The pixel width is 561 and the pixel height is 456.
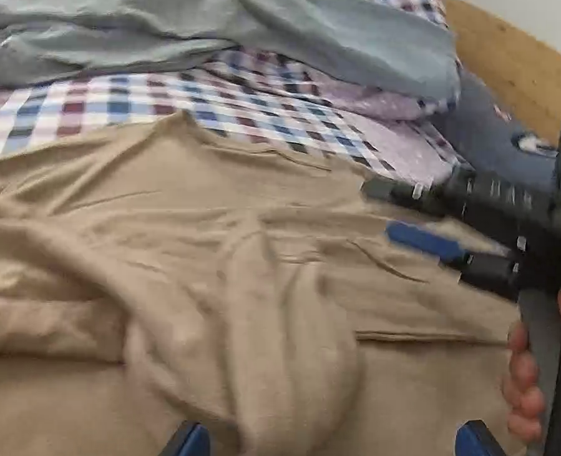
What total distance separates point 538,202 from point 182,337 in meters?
0.171

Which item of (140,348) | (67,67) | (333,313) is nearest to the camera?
(140,348)

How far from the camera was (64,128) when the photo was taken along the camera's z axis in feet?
1.044

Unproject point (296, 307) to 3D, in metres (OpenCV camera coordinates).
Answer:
(0.009, 0.042, 0.203)

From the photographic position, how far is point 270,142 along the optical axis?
425 millimetres

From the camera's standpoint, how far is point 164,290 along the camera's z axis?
178 mm

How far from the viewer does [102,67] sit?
44.2 cm

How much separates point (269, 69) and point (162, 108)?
12.15 inches

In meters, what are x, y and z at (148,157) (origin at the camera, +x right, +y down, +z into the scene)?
(-0.112, -0.065, 0.314)

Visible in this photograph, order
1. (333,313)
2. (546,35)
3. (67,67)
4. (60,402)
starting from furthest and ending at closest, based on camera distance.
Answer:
(546,35) > (67,67) > (333,313) > (60,402)

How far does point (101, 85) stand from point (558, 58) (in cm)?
113.9

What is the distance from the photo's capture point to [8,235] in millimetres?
174

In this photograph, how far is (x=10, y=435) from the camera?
109 millimetres

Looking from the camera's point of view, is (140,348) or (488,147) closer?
(140,348)

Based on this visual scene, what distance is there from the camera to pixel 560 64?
0.837m

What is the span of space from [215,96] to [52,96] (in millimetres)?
216

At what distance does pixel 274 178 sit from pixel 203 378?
232 millimetres

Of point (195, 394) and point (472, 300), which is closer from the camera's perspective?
point (195, 394)

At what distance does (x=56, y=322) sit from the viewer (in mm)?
148

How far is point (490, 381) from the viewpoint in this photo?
234 millimetres

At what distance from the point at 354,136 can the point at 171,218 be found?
0.379 metres

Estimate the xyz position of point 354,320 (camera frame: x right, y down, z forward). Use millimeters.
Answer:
(44, 54, 218)

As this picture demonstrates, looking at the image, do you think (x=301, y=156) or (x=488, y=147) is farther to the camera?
(x=488, y=147)
